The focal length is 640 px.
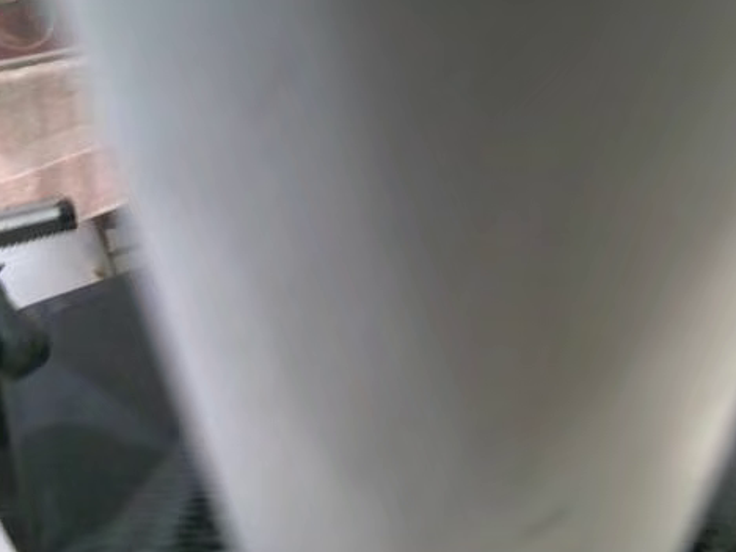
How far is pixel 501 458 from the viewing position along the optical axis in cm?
5.5

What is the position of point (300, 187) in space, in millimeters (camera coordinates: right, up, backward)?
(-5, 6, -46)

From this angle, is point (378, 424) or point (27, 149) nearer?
point (378, 424)

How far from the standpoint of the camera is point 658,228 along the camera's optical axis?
46 mm

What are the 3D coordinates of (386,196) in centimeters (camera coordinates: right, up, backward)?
(0.1, 0.6, -4.6)

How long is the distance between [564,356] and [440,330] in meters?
0.010

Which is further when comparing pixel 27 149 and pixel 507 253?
pixel 27 149

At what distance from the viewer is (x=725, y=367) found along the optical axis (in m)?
0.056

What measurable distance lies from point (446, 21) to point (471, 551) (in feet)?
0.153

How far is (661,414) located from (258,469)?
0.124ft

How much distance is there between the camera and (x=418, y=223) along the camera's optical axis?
0.151 feet

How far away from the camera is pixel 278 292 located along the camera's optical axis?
5.1 centimetres

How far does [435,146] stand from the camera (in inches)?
1.72

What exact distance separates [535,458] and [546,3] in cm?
3.6

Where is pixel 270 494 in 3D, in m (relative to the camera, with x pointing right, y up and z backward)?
(-0.010, -0.022, -0.062)

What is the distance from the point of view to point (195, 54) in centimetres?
4.5

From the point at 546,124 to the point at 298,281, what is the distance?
22mm

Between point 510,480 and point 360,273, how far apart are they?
24 millimetres

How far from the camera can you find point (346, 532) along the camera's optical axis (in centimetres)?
6.1

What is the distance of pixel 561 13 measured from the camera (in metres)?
0.040
